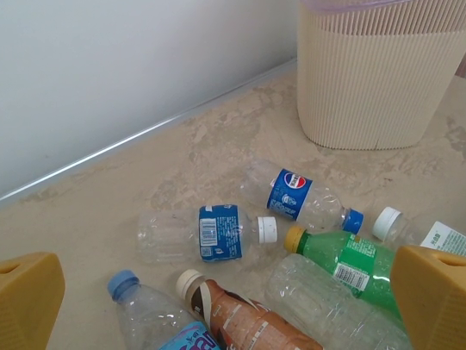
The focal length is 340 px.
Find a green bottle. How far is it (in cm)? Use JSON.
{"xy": [353, 259], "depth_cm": 33.5}
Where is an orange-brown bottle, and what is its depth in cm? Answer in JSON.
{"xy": [250, 324], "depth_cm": 29.9}
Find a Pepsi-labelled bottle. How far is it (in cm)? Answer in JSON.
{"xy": [301, 195], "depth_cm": 41.1}
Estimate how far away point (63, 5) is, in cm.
51.5
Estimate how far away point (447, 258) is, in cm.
8.1
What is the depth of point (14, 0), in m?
0.475
